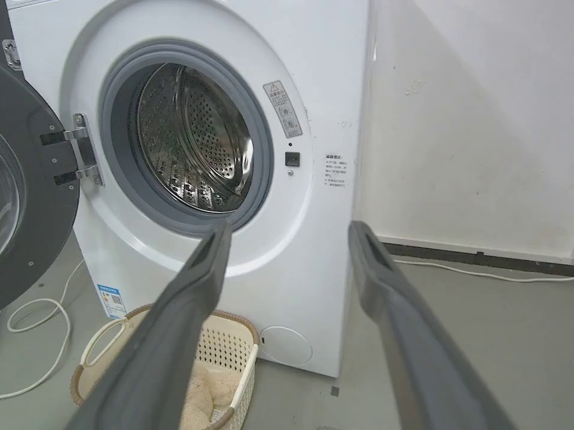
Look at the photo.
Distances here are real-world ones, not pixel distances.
From the spot at pixel (x=411, y=68) to the spot at pixel (x=511, y=191) it is 46 cm.
The segment joining the spot at pixel (x=23, y=29) and the spot at pixel (x=131, y=200) has a length of 34 cm.
The extra depth of the spot at pixel (x=487, y=170) over the spot at pixel (x=23, y=29) is 37 cm.
From the viewpoint of this photo, the spot at pixel (x=411, y=68) is 78 cm away.
The spot at pixel (x=35, y=86) lies at a distance from the spot at pixel (x=487, y=170) of about 108 cm.
